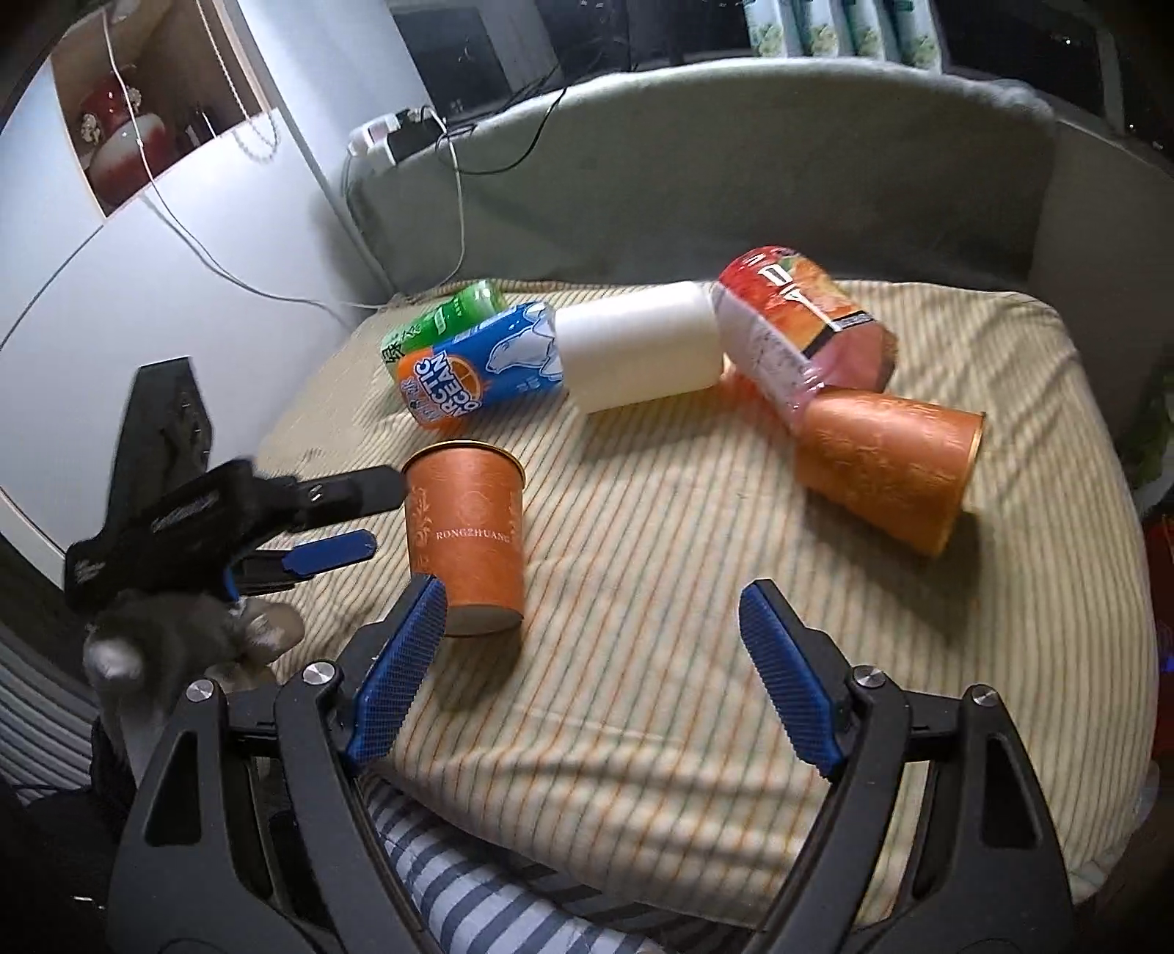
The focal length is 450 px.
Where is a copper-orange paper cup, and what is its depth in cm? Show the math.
Position in the image: (462, 485)
Edges: (408, 541), (522, 534)
Span in the image = √((522 - 408)² + (541 - 534)²) = 114 px
Actual span ≈ 5.6 cm
Depth = focal length · actual span / span in the image = 450 · 5.6 / 114 = 22.1 cm
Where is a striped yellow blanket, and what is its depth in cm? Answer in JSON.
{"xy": [613, 740], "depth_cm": 17.0}
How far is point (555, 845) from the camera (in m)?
0.146
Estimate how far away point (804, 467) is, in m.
0.194
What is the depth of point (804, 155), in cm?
29.4
